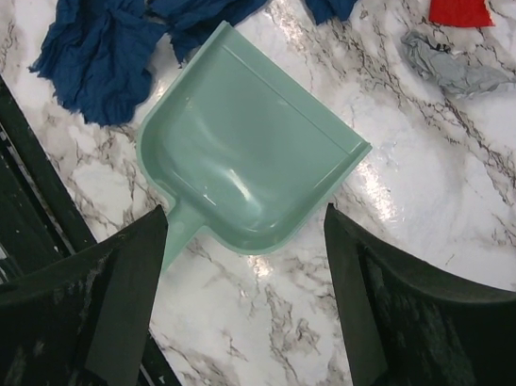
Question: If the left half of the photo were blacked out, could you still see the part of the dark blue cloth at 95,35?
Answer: no

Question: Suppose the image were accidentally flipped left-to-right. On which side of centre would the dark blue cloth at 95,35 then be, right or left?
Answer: right

